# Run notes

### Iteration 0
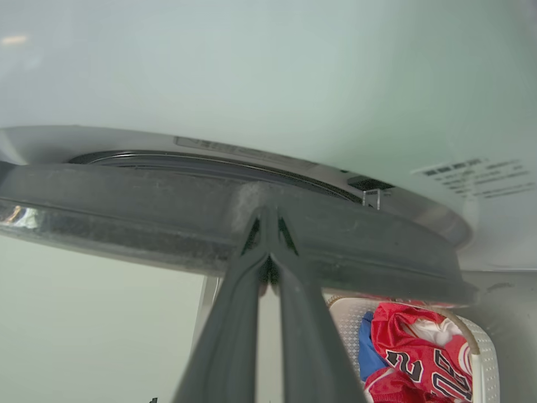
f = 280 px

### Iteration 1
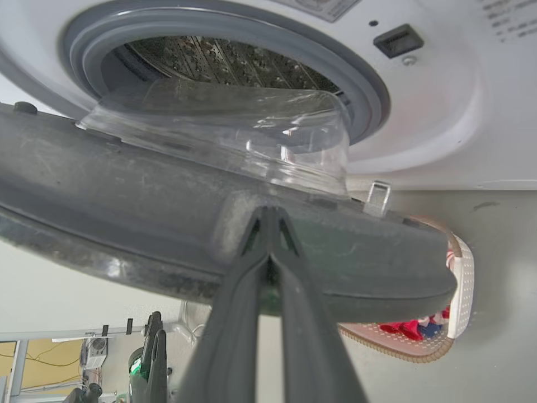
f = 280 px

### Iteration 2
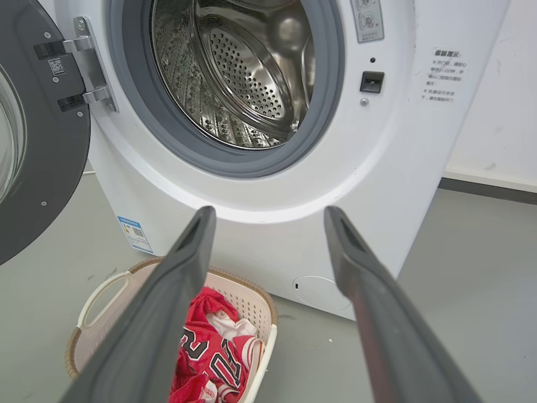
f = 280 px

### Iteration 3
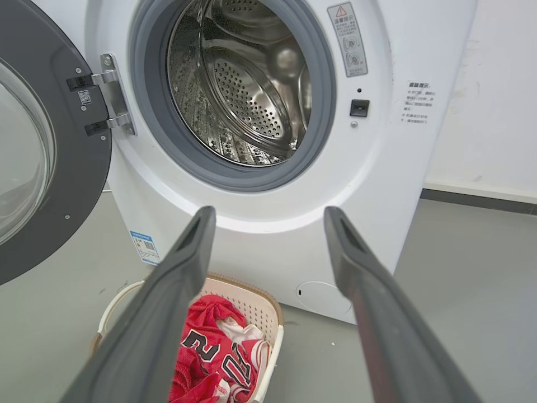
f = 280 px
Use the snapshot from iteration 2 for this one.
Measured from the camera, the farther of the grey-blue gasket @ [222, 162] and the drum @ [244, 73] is the drum.
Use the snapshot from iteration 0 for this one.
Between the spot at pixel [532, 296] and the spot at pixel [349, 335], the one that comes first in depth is the spot at pixel [532, 296].
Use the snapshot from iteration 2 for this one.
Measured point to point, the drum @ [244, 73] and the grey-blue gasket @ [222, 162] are 402 millimeters apart.
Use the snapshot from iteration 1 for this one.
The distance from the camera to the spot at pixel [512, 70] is 157 millimeters.
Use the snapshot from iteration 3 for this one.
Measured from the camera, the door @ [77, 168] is 456 millimeters away.
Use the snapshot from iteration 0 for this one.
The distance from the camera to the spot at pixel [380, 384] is 489 millimeters.
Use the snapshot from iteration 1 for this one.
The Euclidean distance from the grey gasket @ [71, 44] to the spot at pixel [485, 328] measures 712 millimeters.
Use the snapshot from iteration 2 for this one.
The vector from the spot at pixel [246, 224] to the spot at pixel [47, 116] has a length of 340 millimeters.
